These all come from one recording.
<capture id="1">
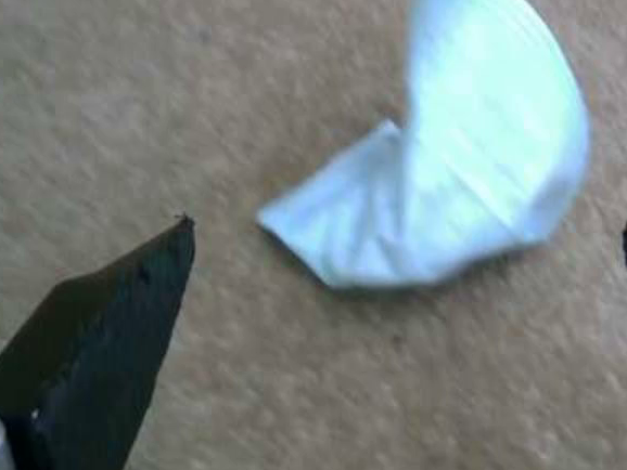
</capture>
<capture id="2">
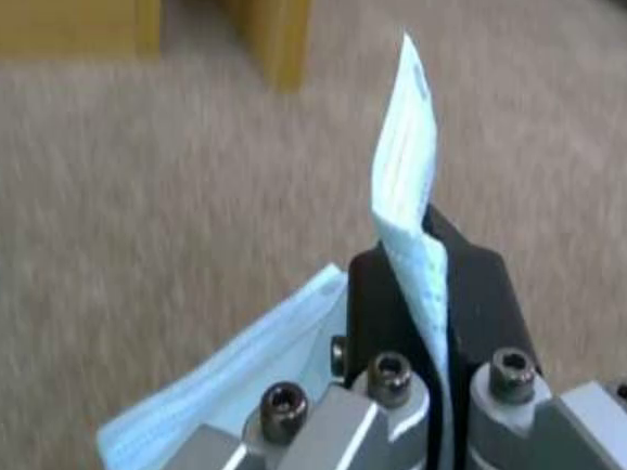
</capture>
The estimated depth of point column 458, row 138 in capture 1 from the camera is 17.9 centimeters.
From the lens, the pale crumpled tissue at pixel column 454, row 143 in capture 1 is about 17.9 centimeters away.
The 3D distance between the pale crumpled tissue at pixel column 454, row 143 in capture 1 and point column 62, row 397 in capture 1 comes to 13.8 centimeters.
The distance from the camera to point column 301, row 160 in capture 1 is 23.7 centimeters.
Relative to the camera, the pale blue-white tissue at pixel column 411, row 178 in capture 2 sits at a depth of 11.6 centimeters.
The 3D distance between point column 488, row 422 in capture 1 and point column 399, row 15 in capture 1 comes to 21.7 centimeters.
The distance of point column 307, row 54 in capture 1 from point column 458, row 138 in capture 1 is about 13.3 centimeters.
